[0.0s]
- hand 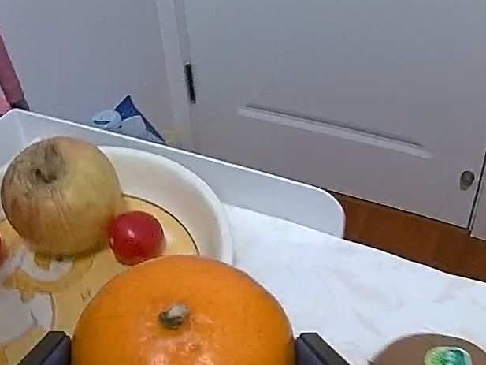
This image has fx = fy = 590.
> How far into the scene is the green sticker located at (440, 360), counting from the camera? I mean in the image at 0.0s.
9.7 in
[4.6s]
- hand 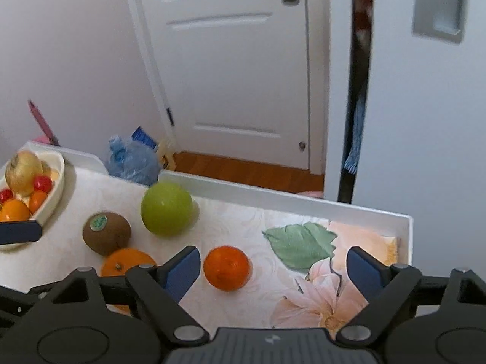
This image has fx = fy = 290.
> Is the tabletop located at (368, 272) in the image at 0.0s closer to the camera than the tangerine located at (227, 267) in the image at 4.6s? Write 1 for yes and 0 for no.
0
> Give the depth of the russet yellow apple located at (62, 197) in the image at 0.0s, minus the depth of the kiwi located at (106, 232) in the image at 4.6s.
3.3 in
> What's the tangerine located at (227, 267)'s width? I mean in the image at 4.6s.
1.6 in
